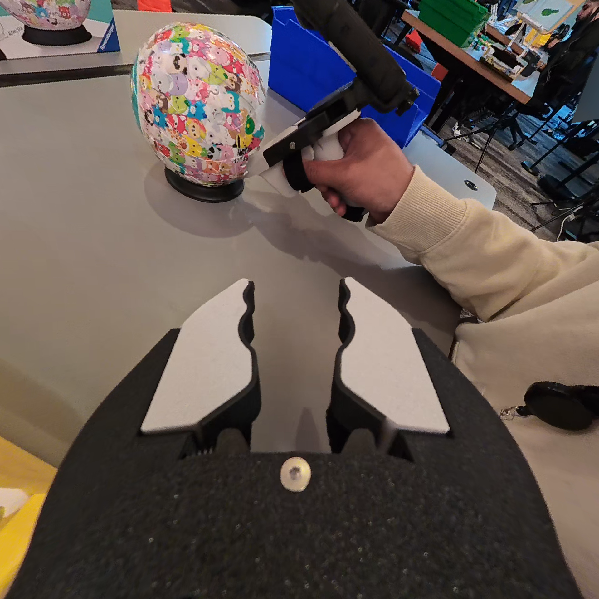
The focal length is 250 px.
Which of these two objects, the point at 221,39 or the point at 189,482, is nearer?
the point at 189,482

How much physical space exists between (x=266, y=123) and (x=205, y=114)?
0.254 meters

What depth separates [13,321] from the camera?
0.179 m

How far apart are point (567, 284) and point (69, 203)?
49.2 centimetres

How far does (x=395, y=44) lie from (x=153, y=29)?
2149mm

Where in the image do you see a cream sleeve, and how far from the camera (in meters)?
[470, 252], 0.271 meters

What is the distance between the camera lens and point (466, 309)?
334 millimetres

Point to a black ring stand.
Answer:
[204,191]

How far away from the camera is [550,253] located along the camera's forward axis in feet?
0.899

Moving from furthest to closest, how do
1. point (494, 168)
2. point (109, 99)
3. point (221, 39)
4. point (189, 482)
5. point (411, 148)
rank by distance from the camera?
point (494, 168) > point (411, 148) > point (109, 99) > point (221, 39) > point (189, 482)

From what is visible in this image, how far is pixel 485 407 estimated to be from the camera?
6.5 centimetres

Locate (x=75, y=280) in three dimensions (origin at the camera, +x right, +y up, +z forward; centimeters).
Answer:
(-18.4, 1.6, 20.6)

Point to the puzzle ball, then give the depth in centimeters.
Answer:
[197,103], 20.1 centimeters

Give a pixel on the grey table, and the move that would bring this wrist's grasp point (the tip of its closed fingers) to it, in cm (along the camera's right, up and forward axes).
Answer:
[97,259], offset (-17.6, 2.5, 7.7)

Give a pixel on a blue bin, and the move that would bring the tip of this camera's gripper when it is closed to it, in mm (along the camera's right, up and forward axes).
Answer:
(311, 65), offset (21, 379, 274)

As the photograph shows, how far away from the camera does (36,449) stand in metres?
0.153

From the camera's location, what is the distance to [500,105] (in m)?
1.370

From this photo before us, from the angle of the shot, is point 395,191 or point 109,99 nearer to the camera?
point 395,191

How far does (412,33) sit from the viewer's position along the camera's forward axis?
355.2cm

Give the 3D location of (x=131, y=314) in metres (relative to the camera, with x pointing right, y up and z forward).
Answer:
(-0.138, -0.012, 0.207)

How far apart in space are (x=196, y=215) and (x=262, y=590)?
0.297m

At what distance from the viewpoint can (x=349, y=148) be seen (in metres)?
0.255
